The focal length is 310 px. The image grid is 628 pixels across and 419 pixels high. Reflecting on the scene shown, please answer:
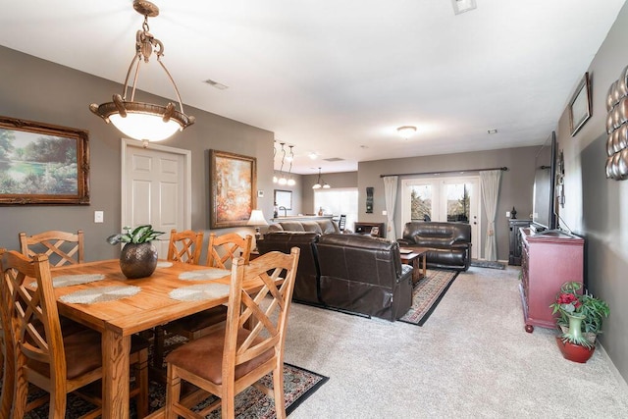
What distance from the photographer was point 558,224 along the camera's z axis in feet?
13.9

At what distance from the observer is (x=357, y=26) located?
7.48 feet

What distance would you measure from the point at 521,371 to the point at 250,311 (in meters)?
2.11

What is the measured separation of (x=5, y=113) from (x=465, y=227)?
6.78m

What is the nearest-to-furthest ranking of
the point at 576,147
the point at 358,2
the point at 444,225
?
1. the point at 358,2
2. the point at 576,147
3. the point at 444,225

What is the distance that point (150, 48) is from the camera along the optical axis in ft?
6.79

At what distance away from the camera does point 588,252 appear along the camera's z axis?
287 centimetres

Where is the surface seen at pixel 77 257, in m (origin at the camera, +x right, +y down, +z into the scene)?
(-2.45, 0.50, 3.17)

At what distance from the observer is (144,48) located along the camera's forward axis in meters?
2.05

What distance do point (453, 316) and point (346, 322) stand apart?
1.20 m

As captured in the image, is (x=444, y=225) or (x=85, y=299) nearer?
(x=85, y=299)

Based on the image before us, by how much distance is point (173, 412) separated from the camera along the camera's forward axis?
1481 millimetres

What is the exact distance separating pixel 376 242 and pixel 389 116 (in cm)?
224

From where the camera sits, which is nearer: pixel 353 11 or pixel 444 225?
pixel 353 11

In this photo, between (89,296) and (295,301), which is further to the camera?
(295,301)

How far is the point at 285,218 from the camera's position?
7113 mm

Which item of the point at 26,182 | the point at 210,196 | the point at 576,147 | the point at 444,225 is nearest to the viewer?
the point at 26,182

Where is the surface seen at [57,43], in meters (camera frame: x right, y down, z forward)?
(-2.16, -1.39, 2.57)

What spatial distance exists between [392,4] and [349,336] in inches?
104

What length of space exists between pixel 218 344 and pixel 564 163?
4.75 meters

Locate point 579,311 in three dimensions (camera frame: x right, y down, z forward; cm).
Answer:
(206, 79, 238)

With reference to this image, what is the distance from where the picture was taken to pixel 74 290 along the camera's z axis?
1.71 m

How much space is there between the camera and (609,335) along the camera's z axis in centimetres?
229
